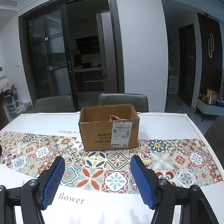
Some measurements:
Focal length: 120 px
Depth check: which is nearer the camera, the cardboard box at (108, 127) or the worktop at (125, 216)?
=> the worktop
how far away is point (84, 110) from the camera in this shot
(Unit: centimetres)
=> about 57.1 cm
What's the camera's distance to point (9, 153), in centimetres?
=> about 46.6 cm
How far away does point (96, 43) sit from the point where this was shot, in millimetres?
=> about 3259 mm
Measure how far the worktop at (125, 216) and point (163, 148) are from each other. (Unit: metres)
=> about 0.347 m
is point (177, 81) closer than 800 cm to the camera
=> yes
